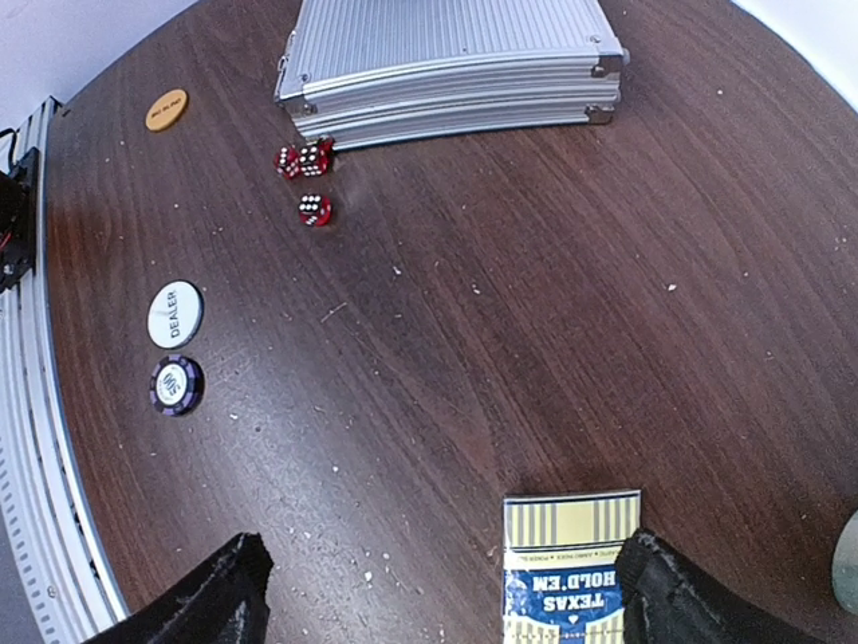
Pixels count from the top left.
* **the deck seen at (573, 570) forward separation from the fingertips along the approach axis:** 5.8 centimetres.
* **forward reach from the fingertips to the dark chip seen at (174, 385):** 15.4 centimetres.
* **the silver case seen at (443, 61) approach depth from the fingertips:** 20.8 centimetres.
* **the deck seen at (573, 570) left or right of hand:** Right.
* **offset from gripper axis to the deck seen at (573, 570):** Right by 6.2 centimetres, down by 9.3 centimetres.
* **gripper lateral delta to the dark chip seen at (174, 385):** Left by 16.8 centimetres.
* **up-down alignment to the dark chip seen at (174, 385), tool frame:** Down by 5.4 centimetres.
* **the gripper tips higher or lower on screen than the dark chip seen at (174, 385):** Lower.
